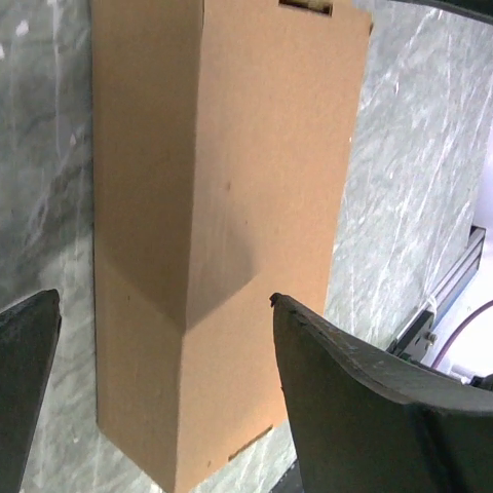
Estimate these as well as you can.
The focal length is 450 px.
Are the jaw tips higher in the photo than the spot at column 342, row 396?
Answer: yes
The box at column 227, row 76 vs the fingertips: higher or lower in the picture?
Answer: higher
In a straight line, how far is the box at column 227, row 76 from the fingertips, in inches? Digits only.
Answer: 2.9
